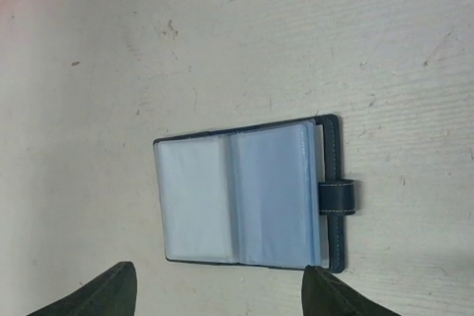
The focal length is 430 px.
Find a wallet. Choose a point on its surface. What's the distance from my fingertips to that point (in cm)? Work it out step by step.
Where the fingertips would meet: at (217, 271), depth ≈ 14.9 cm
Wallet: at (256, 195), depth ≈ 30.8 cm
Ahead = object depth - fingertip depth = 30.8 - 14.9 = 15.9 cm
Right of the fingertips ≈ 2.5 cm
Down from the fingertips ≈ -3.5 cm
Straight-line distance = √(ahead² + right² + down²) = √(15.9² + 2.5² + (-3.5)²) = 16.5 cm
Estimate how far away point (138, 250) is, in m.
0.399
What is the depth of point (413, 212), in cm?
25.8
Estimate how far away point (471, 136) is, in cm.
23.6
